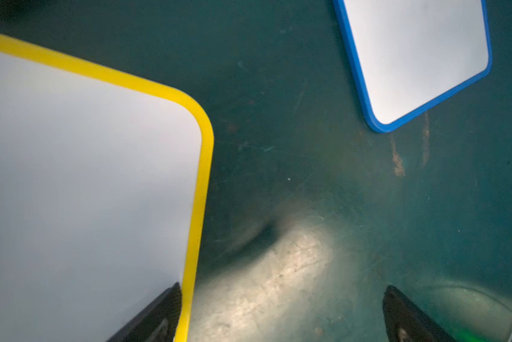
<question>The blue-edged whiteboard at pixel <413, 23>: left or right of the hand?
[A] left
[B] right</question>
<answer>B</answer>
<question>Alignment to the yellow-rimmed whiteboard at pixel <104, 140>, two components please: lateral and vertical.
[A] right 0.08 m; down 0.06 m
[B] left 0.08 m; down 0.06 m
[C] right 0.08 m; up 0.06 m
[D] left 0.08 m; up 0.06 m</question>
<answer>D</answer>
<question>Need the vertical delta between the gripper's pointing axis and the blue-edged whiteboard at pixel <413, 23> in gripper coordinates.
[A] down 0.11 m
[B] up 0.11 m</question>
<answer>B</answer>
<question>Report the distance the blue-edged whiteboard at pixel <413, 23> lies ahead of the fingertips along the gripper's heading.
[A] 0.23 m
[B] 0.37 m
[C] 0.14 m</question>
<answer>C</answer>
